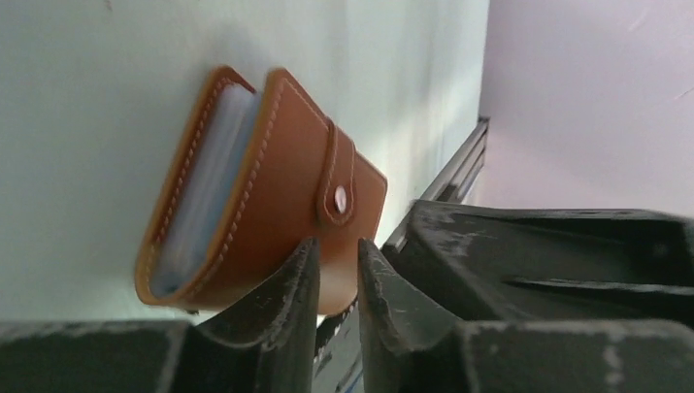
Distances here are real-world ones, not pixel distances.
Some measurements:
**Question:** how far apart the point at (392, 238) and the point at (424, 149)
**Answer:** My estimate is 3.5 inches.

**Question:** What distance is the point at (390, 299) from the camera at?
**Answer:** The depth is 3.5 inches.

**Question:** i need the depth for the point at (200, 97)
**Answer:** It's roughly 4.9 inches from the lens.

